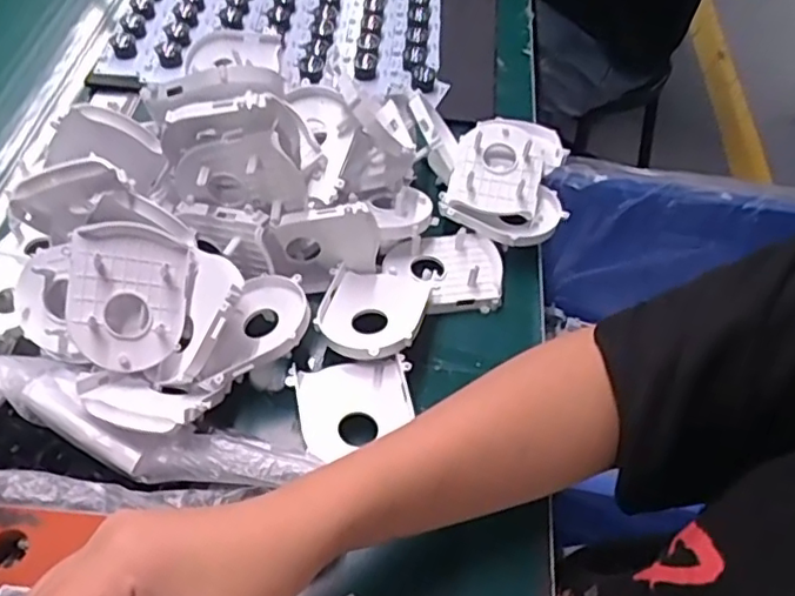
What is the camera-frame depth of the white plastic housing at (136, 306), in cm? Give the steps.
Edge pixels: (127, 221), (127, 372)
True size across the view: about 8.8 cm
Apparent size = 372 - 221 = 151 px
Focal length: about 690 px
Depth = focal length * true size / apparent size = 690 * 8.8 / 151 = 40.2 cm
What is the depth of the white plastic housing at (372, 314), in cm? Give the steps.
Edge pixels: (316, 313), (425, 313)
True size across the view: about 7.1 cm
Apparent size = 425 - 316 = 109 px
Depth = focal length * true size / apparent size = 690 * 7.1 / 109 = 44.9 cm
